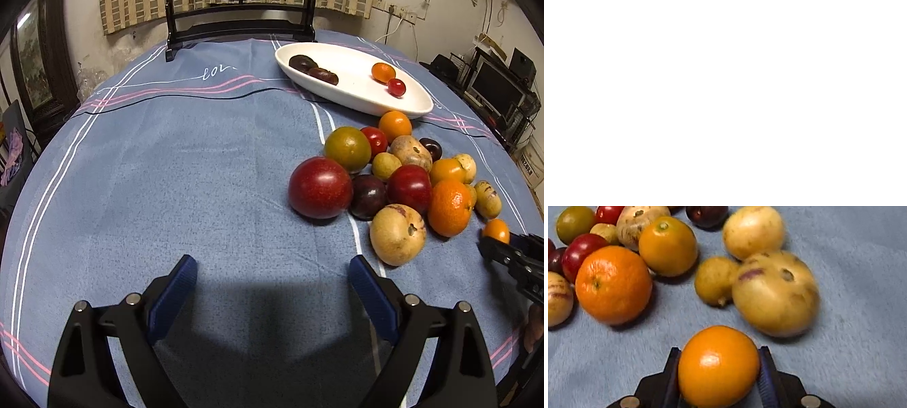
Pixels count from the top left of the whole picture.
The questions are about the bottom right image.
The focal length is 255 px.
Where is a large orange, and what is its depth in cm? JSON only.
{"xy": [614, 285], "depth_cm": 12.7}
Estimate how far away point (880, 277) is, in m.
0.14
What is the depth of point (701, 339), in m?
0.10
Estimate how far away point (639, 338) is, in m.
0.14
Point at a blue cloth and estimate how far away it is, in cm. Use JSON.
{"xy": [870, 277], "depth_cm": 14.3}
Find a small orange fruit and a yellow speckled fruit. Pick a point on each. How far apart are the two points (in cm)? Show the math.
Small orange fruit: at (719, 367), depth ~ 9.6 cm
Yellow speckled fruit: at (775, 298), depth ~ 11.1 cm
Gap in the image plane ~ 3.6 cm
Depth gap = 11.1 - 9.6 = 1.5 cm
Distance = sqrt(gap in the image plane**2 + depth gap**2) = sqrt(3.6**2 + 1.5**2) = 3.9 cm
